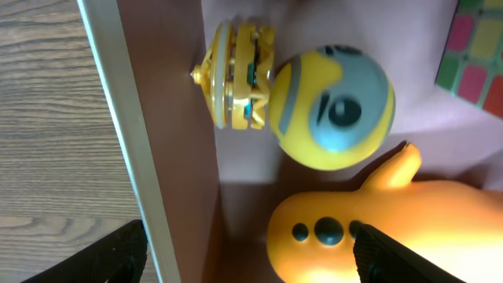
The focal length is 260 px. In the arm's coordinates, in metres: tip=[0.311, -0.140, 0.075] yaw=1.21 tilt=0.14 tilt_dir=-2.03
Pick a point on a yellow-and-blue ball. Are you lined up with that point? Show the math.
Yellow-and-blue ball: at (332, 98)
Spot straight below the gripper: (268, 140)
Offset right in the picture ~ 0.028 m
Offset up in the picture ~ 0.044 m
Picture right, in the arm's axes = (cos(yaw), sin(yaw)) = (cos(1.21), sin(1.21)) = (0.353, 0.936)
Picture up, in the arm's axes = (-sin(yaw), cos(yaw)) = (-0.936, 0.353)
Move = offset right * picture right + offset up * picture up = 0.028 * (0.353, 0.936) + 0.044 * (-0.936, 0.353) = (-0.031, 0.042) m
Goal = tip + move = (0.311, -0.140) + (-0.031, 0.042) = (0.280, -0.098) m
Distance to move = sqrt((-0.031)**2 + 0.042**2) = 0.052 m
Lined up (within 0.02 m)? 0.052 >= 0.02, so no
